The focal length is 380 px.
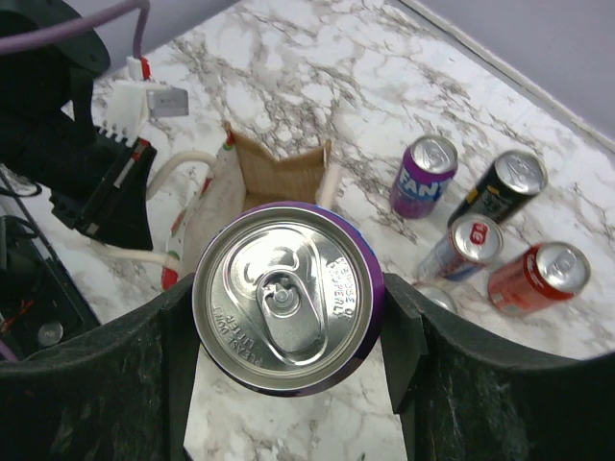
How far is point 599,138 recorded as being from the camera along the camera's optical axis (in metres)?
0.58

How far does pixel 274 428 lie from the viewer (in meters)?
0.43

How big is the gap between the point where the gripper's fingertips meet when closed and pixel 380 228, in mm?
387

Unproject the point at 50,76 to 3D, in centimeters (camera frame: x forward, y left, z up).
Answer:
(23.9, 16.5, 10.0)

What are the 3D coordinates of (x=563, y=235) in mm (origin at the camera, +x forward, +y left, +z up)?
(516, -351, -5)

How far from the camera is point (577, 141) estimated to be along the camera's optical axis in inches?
22.75

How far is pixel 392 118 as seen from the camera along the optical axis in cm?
59.5

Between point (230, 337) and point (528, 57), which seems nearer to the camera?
point (230, 337)

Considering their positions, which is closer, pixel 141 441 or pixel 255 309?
pixel 141 441

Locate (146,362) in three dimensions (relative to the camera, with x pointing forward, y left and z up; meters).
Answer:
(0.086, 0.037, -0.030)

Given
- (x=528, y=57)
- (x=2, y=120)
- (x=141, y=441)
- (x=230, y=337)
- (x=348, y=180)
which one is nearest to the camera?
(x=141, y=441)

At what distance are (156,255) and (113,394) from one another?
29.9cm

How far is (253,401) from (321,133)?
1.275 ft

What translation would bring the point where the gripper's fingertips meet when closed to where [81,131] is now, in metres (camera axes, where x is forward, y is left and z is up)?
(0.137, 0.167, 0.096)

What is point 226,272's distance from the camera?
0.390 ft

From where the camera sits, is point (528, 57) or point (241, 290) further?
point (528, 57)

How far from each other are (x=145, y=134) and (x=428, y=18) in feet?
1.77

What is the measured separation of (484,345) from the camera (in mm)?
78

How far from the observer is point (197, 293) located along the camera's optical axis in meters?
0.12

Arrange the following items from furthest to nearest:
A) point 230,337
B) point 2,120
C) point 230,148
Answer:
point 230,148 → point 2,120 → point 230,337

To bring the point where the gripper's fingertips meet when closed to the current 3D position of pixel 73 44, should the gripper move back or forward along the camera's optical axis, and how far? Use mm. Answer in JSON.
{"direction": "forward", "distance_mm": 89}

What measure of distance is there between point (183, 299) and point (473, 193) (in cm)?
39.8

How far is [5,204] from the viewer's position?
1.760 feet

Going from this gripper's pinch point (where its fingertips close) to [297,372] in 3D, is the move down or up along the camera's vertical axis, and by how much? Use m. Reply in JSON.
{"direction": "down", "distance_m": 0.023}

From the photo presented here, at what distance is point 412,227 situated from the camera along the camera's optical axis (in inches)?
20.55

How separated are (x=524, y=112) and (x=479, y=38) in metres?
0.16

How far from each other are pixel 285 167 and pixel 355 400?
279 millimetres
